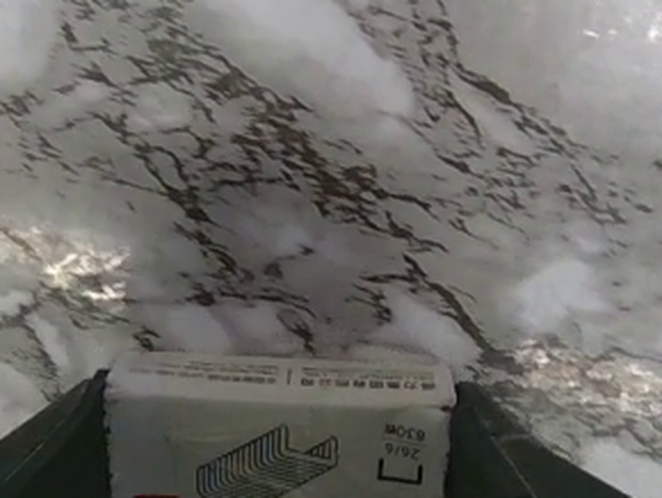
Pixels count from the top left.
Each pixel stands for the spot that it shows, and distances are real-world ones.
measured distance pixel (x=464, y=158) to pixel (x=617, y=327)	0.039 m
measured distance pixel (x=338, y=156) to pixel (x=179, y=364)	0.041 m
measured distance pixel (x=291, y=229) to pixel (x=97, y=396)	0.039 m
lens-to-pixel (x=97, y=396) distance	0.132 m
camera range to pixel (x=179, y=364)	0.141 m
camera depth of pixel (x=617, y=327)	0.147 m
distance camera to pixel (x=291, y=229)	0.143 m
